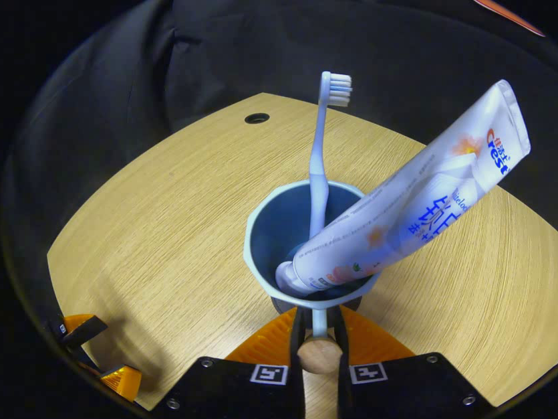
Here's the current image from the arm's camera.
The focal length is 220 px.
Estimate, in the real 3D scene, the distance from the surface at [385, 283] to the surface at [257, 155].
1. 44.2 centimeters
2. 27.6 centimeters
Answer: 2. 27.6 centimeters
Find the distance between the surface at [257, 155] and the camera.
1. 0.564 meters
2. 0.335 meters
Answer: 2. 0.335 meters
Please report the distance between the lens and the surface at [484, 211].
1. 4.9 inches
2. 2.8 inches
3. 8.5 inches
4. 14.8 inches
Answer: 3. 8.5 inches
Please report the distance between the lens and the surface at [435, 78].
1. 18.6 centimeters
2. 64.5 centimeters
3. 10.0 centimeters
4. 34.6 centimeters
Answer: 1. 18.6 centimeters
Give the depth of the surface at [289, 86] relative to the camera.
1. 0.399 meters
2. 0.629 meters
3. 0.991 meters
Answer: 1. 0.399 meters
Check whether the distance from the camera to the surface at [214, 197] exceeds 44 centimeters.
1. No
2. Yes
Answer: 1. No
